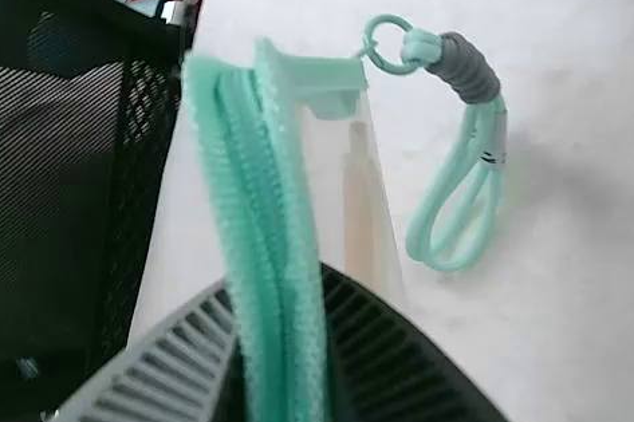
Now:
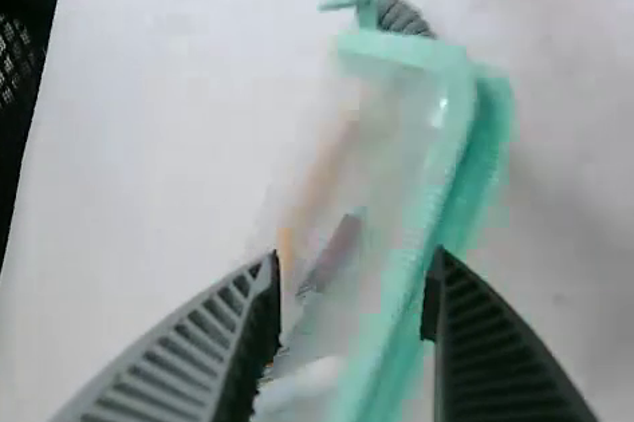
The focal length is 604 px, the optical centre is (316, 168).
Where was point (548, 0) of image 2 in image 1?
out of view
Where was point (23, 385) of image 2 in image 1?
hidden
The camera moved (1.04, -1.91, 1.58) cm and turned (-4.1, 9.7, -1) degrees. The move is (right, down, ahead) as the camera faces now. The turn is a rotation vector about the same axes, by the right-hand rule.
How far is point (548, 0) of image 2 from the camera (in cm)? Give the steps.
In image 1: out of view, so can't triangulate
Depth ≈ 23.1 cm
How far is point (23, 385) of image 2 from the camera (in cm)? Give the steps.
In image 1: hidden, so can't triangulate
Depth ≈ 42.0 cm
